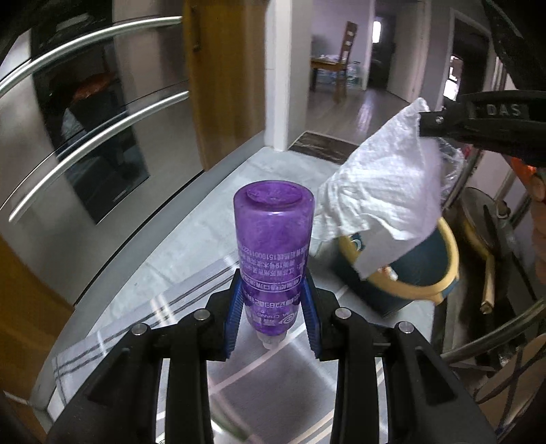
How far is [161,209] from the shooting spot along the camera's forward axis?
566 mm

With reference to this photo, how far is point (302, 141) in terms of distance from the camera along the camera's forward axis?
3.505ft

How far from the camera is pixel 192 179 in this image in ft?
2.14

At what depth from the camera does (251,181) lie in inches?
32.14

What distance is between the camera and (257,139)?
0.93 m

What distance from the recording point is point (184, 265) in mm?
561

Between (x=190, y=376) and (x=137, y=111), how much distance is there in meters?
0.52

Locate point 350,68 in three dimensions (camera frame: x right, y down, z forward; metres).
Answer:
(1.141, -2.197, 2.203)

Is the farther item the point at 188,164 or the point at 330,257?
the point at 188,164

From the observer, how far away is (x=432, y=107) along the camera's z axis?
2187mm

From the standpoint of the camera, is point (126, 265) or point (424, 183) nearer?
point (424, 183)

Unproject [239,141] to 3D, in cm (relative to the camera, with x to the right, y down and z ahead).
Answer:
(-12.4, -33.4, 80.3)

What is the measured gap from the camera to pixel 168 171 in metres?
0.54

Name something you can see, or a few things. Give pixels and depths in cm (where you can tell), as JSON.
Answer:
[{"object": "striped cloth", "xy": [82, 352]}, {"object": "purple plastic bottle", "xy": [273, 232], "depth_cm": 8.1}, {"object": "towel", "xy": [379, 191], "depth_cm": 13.7}]

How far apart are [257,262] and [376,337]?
0.197 feet

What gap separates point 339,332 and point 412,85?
3.81 meters

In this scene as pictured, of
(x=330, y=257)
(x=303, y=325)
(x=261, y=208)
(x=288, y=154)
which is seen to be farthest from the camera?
(x=288, y=154)

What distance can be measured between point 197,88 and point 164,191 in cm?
31.9
